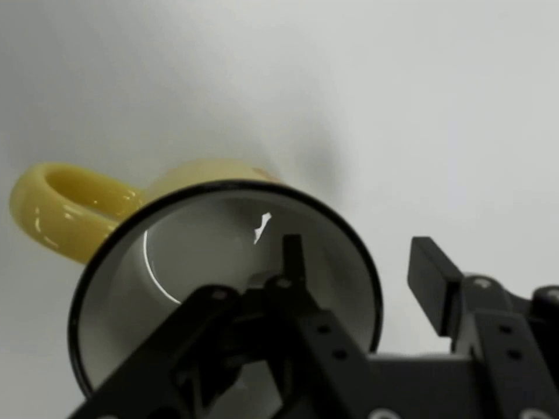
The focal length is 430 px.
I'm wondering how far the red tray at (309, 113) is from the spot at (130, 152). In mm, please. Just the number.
red tray not visible
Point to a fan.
not in the image
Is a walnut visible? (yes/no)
no
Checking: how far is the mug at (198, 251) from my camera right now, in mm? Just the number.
194
